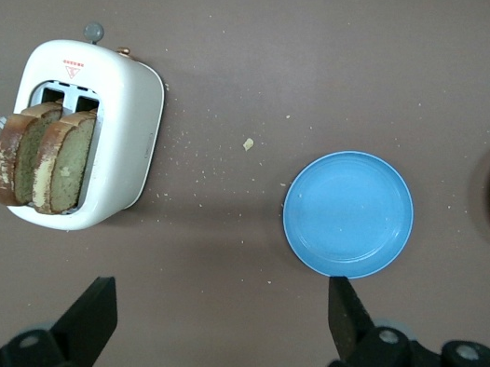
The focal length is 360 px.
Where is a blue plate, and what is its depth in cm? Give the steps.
Pixel: (347, 217)
Endpoints: (284, 208), (411, 220)
Span in pixels = √((411 − 284)² + (220 − 208)²) = 128 px
Real span ≈ 19.5 cm
Distance = focal length × real span ÷ span in pixels = 360 × 19.5 ÷ 128 = 54.8 cm
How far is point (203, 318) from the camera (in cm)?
58.8
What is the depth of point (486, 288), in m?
0.57
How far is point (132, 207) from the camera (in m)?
0.58
